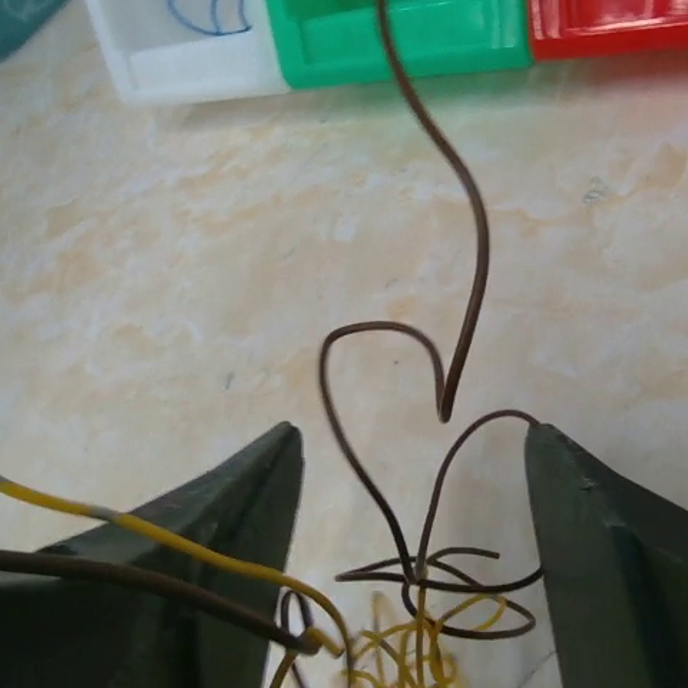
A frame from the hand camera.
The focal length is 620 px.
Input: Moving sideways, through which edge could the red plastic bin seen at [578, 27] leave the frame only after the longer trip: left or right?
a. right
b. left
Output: b. left
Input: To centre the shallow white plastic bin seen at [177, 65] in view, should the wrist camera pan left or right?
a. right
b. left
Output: b. left
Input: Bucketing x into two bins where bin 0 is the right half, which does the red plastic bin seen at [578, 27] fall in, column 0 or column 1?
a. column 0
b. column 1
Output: a. column 0
